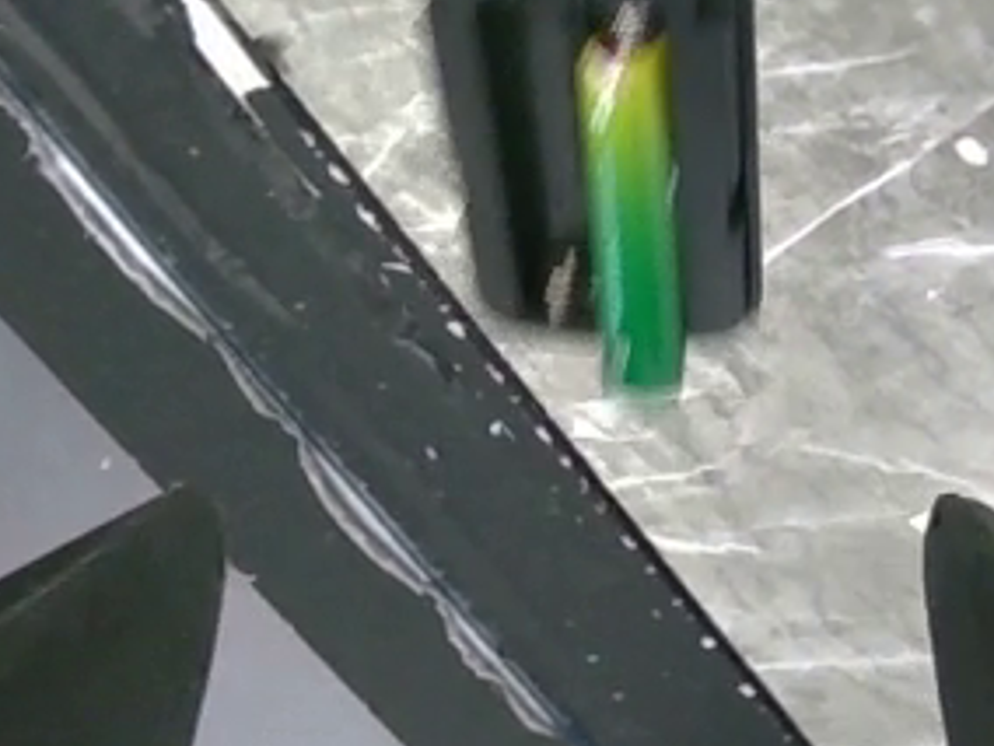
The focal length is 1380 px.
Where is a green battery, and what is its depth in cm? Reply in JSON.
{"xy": [624, 61], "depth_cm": 15.2}
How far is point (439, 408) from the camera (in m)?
0.385
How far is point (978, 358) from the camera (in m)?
0.348
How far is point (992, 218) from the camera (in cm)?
32.9
